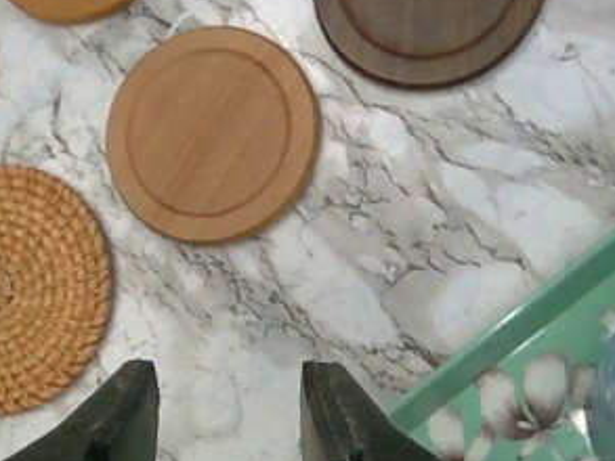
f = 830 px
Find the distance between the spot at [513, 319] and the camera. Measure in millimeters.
Depth: 297 millimeters.

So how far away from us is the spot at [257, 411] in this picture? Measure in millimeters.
Roughly 322 millimeters from the viewpoint.

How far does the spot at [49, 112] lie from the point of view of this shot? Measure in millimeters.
About 359 millimeters from the camera.

